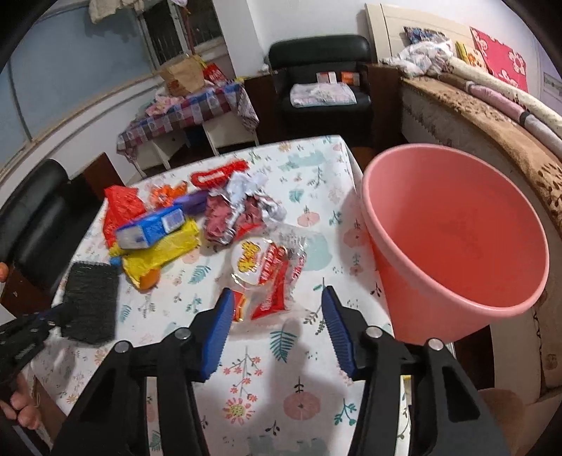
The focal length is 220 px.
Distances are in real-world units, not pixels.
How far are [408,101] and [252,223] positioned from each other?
120.4 centimetres

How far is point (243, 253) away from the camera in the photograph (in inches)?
6.38

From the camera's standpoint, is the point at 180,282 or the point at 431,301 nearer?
the point at 431,301

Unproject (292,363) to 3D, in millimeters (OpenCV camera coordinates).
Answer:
(9, 85, 129)

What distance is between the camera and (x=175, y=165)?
1.689m

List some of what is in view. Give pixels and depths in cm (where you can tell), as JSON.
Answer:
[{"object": "black armchair", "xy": [320, 81], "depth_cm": 119.0}, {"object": "brown cover", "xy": [492, 119]}, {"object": "pink bin", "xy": [453, 242], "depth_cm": 25.6}]

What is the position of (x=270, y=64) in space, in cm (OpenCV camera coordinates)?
(-7.0, -136.6, 129.3)

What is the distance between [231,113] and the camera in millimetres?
1240

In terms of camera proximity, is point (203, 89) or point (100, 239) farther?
point (203, 89)

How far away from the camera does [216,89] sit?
109.7cm

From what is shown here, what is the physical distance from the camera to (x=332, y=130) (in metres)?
1.153

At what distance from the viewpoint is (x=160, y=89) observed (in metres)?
1.302

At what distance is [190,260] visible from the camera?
8.46 inches

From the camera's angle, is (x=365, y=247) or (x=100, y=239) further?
(x=100, y=239)

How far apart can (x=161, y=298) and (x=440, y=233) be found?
386 millimetres

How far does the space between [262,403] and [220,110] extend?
1.497 metres

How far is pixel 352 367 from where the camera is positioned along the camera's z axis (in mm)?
63

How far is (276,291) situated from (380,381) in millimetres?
90
